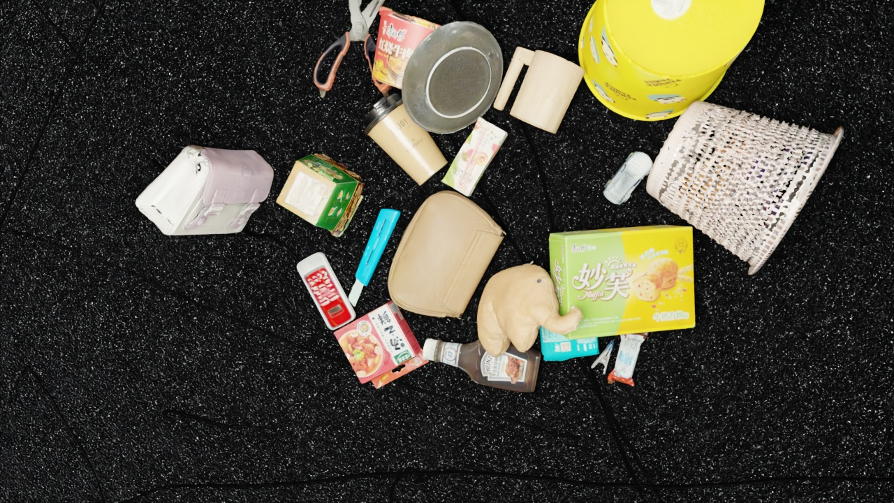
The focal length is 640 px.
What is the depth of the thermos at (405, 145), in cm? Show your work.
Edges: (374, 104), (431, 177)
Physical size across the line of sight: about 15.1 cm
Size in the image = sqrt((431 - 374)^2 + (177 - 104)^2) = 93 px
Distance from the camera = focal length * physical size / size in the image = 640 * 15.1 / 93 = 103.9 cm
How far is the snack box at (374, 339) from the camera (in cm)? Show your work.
Edges: (363, 315), (397, 377)
Physical size across the line of sight: about 12.3 cm
Size in the image = sqrt((397 - 363)^2 + (377 - 315)^2) = 71 px
Distance from the camera = focal length * physical size / size in the image = 640 * 12.3 / 71 = 110.9 cm
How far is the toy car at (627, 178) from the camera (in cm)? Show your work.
Edges: (646, 153), (609, 201)
Physical size across the line of sight: about 9.6 cm
Size in the image = sqrt((646 - 609)^2 + (201 - 153)^2) = 61 px
Distance from the camera = focal length * physical size / size in the image = 640 * 9.6 / 61 = 100.7 cm
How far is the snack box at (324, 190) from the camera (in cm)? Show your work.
Edges: (289, 173), (356, 209)
Physical size across the line of sight: about 12.8 cm
Size in the image = sqrt((356 - 289)^2 + (209 - 173)^2) = 76 px
Distance from the camera = focal length * physical size / size in the image = 640 * 12.8 / 76 = 107.8 cm
